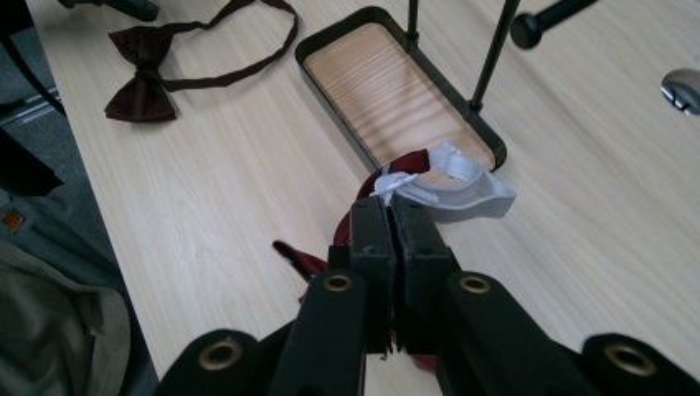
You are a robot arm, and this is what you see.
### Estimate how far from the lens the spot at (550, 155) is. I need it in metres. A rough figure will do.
0.31 metres

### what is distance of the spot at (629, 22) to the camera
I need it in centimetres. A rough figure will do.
35 centimetres

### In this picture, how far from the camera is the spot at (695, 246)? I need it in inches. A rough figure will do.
11 inches

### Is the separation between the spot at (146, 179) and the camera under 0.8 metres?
yes

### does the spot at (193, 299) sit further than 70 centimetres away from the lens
no

